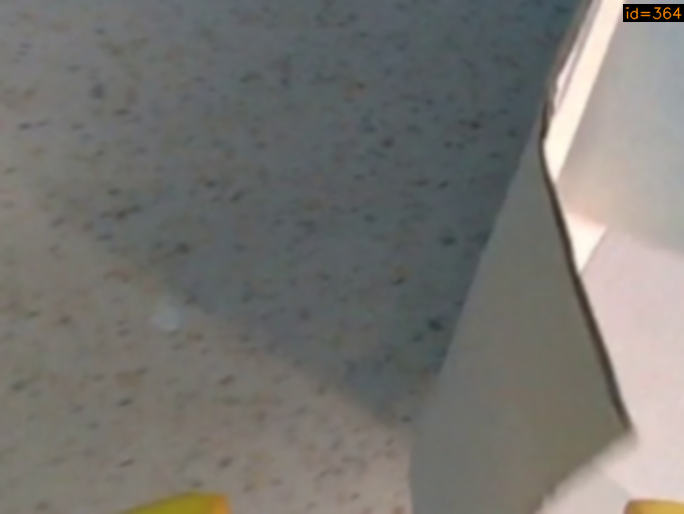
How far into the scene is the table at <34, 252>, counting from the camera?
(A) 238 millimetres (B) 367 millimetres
(A)
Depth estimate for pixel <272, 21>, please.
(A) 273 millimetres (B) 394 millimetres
(A)
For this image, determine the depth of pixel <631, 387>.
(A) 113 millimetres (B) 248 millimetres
(B)
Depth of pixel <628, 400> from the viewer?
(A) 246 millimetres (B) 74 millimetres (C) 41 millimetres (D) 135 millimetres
(A)
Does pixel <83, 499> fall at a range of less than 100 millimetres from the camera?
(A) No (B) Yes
(A)
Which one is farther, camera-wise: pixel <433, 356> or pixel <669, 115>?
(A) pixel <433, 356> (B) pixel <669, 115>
(A)
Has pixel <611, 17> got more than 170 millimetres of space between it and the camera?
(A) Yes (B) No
(B)
